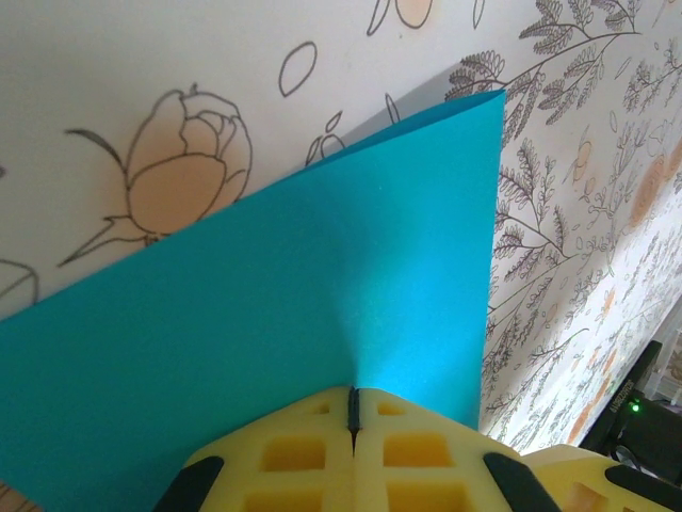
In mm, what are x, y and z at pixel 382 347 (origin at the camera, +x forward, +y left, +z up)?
(93, -8, -20)

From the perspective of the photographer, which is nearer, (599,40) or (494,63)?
(494,63)

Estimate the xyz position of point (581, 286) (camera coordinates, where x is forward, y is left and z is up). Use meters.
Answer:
(0.192, -0.110, -0.014)

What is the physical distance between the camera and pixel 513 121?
3.97 inches

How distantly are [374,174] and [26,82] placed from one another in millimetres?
49

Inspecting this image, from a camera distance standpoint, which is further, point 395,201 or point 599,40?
point 599,40

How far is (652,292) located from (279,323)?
38.1cm

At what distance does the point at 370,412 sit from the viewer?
77mm

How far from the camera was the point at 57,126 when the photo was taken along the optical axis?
42 mm

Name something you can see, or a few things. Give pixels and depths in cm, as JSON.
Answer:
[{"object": "sheet", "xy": [321, 289], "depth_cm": 7.4}]

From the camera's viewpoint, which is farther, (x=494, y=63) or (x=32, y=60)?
(x=494, y=63)

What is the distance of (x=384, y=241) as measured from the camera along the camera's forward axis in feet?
0.26

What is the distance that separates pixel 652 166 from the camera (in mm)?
203

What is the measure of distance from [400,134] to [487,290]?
5.9 centimetres

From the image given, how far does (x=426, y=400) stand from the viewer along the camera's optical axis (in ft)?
0.38

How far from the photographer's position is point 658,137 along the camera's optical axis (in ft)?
0.62

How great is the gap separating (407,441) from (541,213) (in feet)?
0.30

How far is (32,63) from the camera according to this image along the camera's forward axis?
0.129 ft
